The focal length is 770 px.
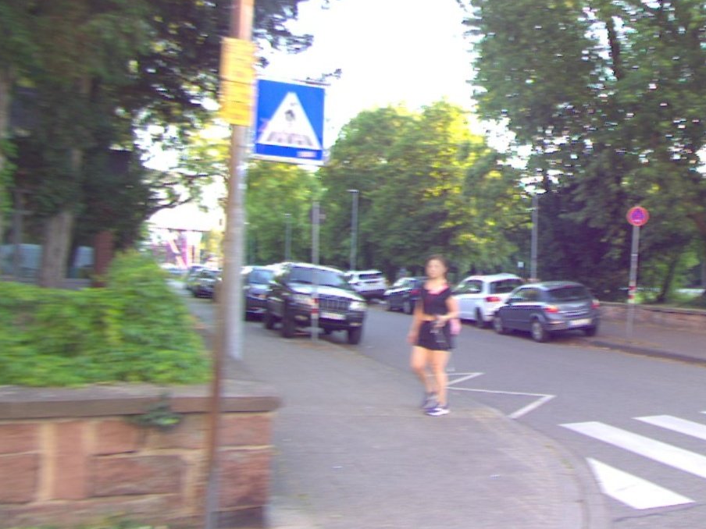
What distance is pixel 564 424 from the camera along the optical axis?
26.1 ft

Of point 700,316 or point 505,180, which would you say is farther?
point 505,180

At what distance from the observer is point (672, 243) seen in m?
30.1

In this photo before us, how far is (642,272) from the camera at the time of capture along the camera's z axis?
3351 cm

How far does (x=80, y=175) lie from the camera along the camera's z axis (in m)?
15.4

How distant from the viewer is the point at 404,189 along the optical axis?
4579 cm

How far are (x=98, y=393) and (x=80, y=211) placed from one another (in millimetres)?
12217

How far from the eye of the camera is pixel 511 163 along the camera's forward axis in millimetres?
37327

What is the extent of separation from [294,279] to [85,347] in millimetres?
13356

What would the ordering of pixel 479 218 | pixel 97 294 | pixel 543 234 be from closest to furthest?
1. pixel 97 294
2. pixel 543 234
3. pixel 479 218

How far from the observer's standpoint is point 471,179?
4069 cm

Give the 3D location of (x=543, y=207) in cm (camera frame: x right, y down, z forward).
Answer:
(811, -233, 3186)

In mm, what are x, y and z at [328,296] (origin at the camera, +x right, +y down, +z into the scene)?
(-485, 675, 17461)

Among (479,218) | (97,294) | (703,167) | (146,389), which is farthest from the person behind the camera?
(479,218)

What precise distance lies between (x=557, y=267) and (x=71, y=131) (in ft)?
66.3

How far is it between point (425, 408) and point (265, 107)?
11.2 feet

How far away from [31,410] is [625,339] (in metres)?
15.4

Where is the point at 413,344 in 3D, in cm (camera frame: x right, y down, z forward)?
(66, 82, 828)

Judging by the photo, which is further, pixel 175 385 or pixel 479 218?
pixel 479 218

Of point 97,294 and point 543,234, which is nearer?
point 97,294

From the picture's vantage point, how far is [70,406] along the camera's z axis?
157 inches

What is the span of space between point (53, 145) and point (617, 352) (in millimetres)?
11133

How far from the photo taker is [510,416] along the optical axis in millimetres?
8546
